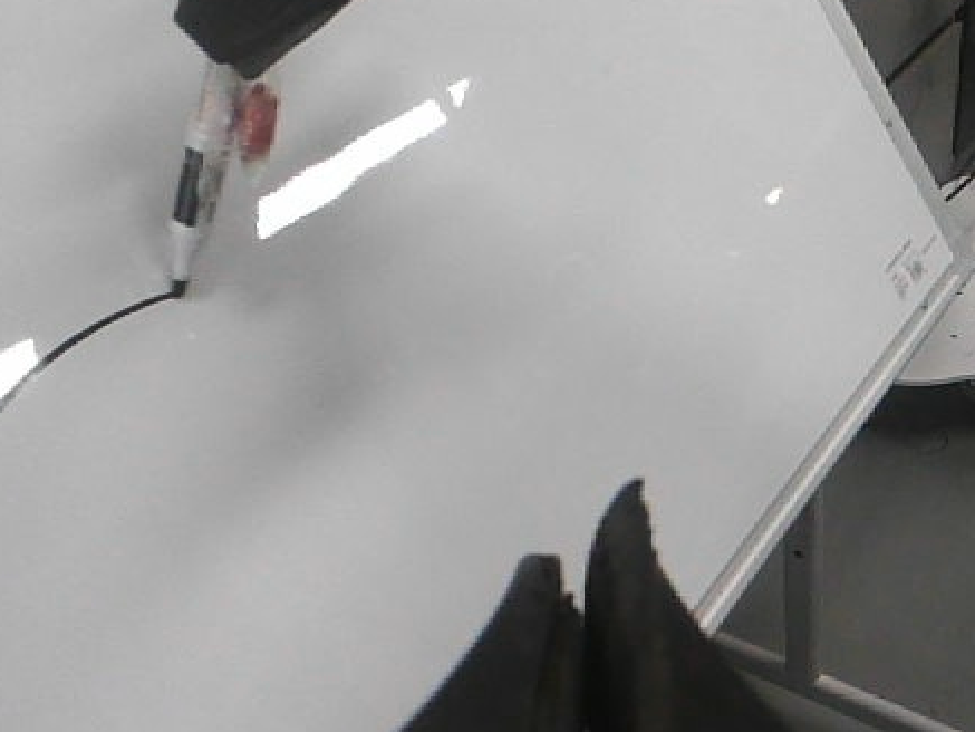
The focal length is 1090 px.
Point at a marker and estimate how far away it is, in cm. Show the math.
Pixel: (213, 123)
Edges: (171, 287), (226, 68)
Apparent size = sqrt((226 - 171)^2 + (287 - 68)^2) = 226 px
True size ≈ 8.6 cm
Distance = focal length * true size / apparent size = 1090 * 8.6 / 226 = 41.5 cm
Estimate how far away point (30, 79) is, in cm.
39.7
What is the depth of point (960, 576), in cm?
158.4
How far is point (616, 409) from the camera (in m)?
0.535
